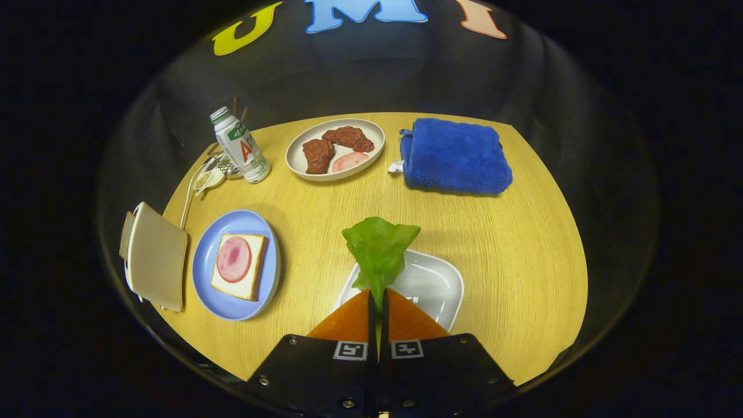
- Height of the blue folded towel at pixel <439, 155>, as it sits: 7.2 cm
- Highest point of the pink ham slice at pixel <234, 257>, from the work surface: 3.4 cm
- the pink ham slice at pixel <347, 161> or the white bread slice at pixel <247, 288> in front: the white bread slice
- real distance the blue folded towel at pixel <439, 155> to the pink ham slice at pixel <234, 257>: 36.1 cm
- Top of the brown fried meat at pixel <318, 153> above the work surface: 2.5 cm
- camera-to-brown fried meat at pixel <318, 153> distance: 34.5 cm
